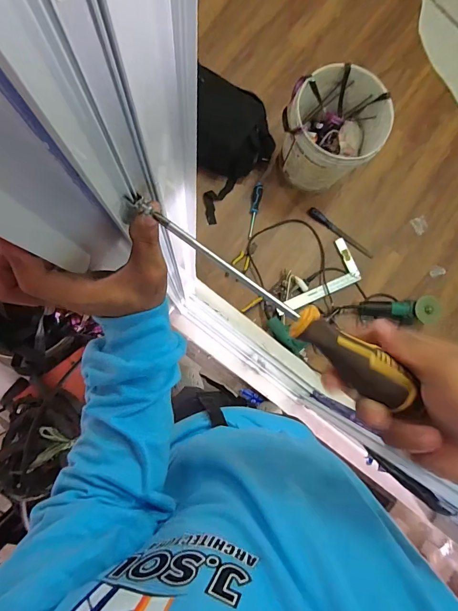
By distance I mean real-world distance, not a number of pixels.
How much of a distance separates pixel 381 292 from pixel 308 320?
4.343ft

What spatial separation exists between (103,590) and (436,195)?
167.6 cm

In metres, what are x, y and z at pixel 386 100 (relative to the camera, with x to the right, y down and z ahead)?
(0.503, -0.655, 1.129)

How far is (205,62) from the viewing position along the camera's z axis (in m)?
1.40

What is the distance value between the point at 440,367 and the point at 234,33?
5.519 feet

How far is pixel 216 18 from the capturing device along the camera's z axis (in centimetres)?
144.6

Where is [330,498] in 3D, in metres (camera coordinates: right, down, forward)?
(0.084, 0.160, 0.295)

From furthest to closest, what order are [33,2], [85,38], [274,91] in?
[274,91] → [85,38] → [33,2]

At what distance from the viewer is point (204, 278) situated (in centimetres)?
131.4

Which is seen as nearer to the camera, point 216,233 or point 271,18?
point 216,233

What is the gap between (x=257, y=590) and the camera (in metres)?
0.20

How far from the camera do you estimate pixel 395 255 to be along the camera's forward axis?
140.1 centimetres

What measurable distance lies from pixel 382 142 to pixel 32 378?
1.26 metres

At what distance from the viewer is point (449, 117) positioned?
4.943ft

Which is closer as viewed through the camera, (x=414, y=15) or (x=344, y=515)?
(x=344, y=515)

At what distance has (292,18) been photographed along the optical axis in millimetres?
1506

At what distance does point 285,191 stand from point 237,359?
680 mm

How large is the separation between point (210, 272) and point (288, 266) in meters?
0.30

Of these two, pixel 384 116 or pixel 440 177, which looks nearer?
pixel 384 116

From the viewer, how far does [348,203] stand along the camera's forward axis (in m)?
1.42

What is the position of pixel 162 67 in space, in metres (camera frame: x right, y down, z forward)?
(-0.033, -0.117, 0.174)

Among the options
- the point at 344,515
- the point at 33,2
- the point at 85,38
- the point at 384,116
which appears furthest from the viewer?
the point at 384,116

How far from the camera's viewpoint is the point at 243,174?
53.20 inches
